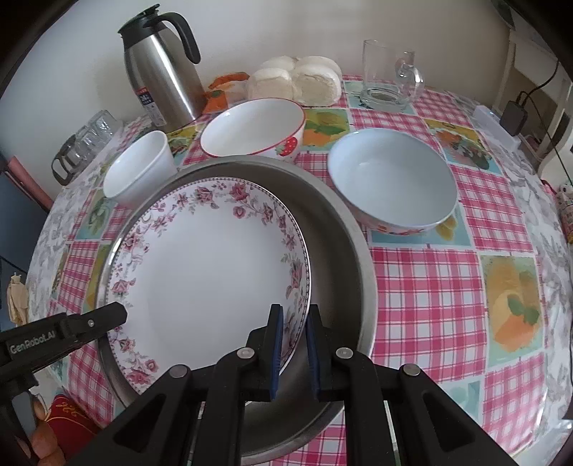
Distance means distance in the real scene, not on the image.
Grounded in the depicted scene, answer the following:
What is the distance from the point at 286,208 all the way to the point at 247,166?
0.056 metres

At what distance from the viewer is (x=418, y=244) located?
0.594 feet

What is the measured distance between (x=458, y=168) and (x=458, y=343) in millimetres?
217

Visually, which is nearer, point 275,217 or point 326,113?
point 275,217

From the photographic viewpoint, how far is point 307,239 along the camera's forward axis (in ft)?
0.458

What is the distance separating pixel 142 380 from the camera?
12.2 cm

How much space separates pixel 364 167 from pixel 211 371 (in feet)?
0.645

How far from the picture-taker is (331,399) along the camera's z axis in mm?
65

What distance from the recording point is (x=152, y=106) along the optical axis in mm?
279

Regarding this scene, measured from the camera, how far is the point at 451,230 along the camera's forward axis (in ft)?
0.592

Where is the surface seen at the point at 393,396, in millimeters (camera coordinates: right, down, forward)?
(38, 53, 62)

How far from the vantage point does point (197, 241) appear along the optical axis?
7.05 inches

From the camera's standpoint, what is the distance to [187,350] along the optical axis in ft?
0.476

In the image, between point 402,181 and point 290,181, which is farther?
point 402,181

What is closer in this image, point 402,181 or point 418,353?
point 418,353

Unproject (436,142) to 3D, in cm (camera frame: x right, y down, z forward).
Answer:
(20.7, -15.6, 23.2)

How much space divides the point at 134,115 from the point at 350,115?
635mm
